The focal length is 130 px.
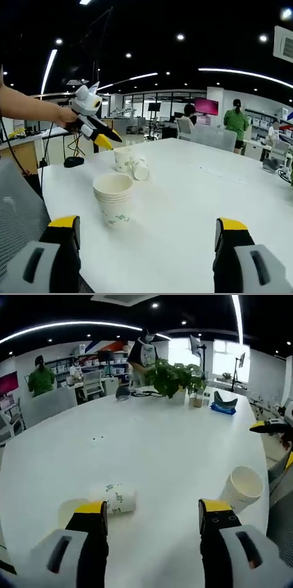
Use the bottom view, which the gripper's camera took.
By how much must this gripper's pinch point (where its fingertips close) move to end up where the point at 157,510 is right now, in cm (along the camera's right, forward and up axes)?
(1.9, 11.3, -9.1)

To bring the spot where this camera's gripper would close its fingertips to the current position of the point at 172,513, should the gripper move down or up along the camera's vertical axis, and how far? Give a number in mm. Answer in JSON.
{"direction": "down", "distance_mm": 96}

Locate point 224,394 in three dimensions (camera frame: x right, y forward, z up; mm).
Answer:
(940, 1290, 578)

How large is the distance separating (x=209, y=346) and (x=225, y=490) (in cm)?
621.0

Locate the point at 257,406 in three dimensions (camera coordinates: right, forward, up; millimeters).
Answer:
(3515, 2845, 1123)

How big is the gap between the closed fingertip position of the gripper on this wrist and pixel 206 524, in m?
0.069

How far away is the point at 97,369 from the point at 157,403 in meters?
4.974

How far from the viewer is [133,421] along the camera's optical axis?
60.6 centimetres

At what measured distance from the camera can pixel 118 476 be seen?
32.1 cm

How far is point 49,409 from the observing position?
0.741 meters

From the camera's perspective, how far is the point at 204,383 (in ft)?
2.429

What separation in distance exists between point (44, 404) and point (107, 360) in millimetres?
3435

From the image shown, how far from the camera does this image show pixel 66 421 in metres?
0.668

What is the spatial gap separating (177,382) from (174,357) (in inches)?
226.46

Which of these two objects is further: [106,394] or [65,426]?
[106,394]

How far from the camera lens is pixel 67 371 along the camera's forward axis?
142.76 inches

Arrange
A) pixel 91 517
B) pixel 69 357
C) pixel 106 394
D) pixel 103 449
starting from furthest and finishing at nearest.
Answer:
pixel 69 357, pixel 106 394, pixel 103 449, pixel 91 517

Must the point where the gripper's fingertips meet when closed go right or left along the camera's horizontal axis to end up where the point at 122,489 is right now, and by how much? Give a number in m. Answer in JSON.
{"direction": "left", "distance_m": 0.046}

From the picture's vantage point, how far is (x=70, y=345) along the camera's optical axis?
10.713 feet

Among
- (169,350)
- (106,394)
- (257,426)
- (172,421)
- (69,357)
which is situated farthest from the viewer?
(169,350)

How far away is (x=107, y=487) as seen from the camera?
21.6cm

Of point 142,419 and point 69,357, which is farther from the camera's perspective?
point 69,357

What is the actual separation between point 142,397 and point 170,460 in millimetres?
757

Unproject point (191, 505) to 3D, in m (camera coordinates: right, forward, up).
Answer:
(0.094, 0.240, -0.138)

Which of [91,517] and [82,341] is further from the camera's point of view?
[82,341]

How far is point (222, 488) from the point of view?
26.7 cm

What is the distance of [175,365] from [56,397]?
0.880 meters
